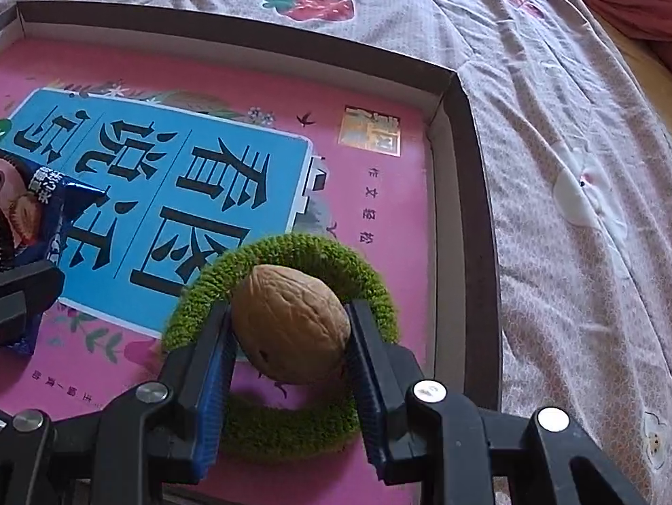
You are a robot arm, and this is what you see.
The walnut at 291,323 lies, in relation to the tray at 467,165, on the left side of it in the image.
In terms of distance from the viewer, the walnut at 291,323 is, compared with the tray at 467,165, closer.
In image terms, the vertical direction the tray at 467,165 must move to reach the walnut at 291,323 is down.
